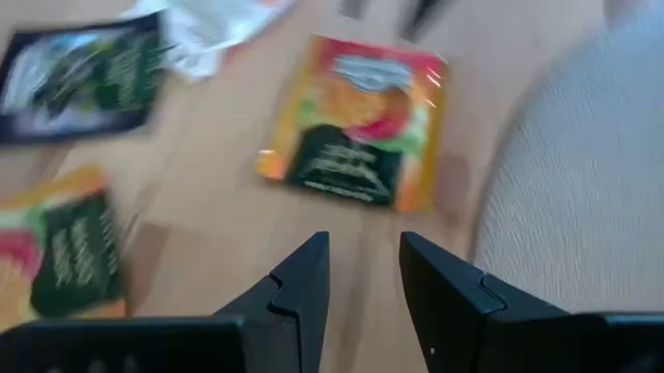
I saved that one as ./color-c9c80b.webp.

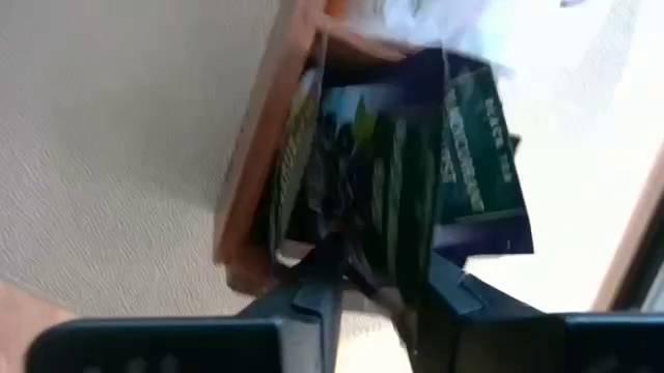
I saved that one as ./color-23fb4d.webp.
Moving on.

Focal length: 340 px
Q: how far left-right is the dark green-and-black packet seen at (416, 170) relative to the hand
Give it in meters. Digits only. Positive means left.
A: -0.008
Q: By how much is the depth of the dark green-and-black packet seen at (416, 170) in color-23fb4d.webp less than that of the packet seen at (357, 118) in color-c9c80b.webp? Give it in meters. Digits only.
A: 0.061
